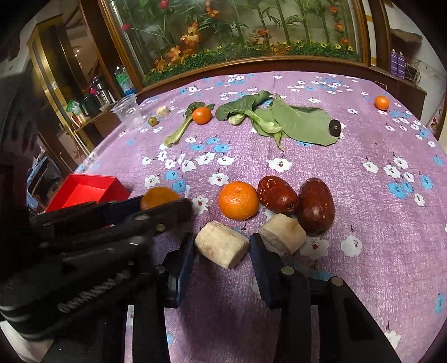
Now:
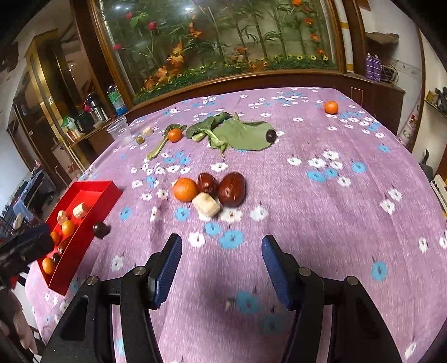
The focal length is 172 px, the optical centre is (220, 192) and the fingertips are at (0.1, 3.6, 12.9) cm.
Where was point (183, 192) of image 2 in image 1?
[242, 207]
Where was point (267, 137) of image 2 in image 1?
[331, 129]
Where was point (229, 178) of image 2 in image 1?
[315, 191]
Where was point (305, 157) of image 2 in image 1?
[380, 162]
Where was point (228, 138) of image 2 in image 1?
[282, 124]
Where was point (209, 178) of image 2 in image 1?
[285, 188]
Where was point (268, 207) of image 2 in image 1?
[360, 234]
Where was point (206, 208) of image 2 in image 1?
[292, 244]
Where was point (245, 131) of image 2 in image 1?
[299, 117]
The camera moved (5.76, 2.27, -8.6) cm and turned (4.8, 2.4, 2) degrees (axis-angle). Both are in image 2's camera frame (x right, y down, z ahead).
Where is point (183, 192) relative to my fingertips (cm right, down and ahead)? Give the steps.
Match in image 1: (242, 207)
Lens distortion: small
With the camera's turn undone = (242, 207) rotated by (-4.8, -2.4, -2) degrees = (236, 221)
Parallax in x = 236 - 183 = 53 px
Pixels from centre = 236 - 220 = 16 px
Depth = (focal length * move right - pixels from centre * move ahead) / parallax = (172 * 5.76 - 16 * (-8.6)) / 53 = (990.72 - (-137.6)) / 53 = 1128.32 / 53 = 21.3 cm
Right of the camera ~ -4.7 cm
Down from the camera ~ -0.1 cm
From the fingertips = (right, down, depth) - fingertips = (-4.7, -0.1, 21.3) - (0.1, 3.6, 12.9) = (-4.8, -3.7, 8.4) cm
Is that point where the fingertips would close? no
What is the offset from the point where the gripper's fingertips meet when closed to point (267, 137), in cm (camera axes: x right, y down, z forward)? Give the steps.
Match in image 1: (331, 129)
Lens distortion: too large to triangulate
Depth by eye ~ 27.9 cm
Right of the camera ~ 8.1 cm
Down from the camera ~ -9.6 cm
From the fingertips = (right, down, depth) - fingertips = (8.1, -9.6, 27.9) - (0.1, 3.6, 12.9) = (8.0, -13.2, 15.0) cm
Is that point where the fingertips would close? no
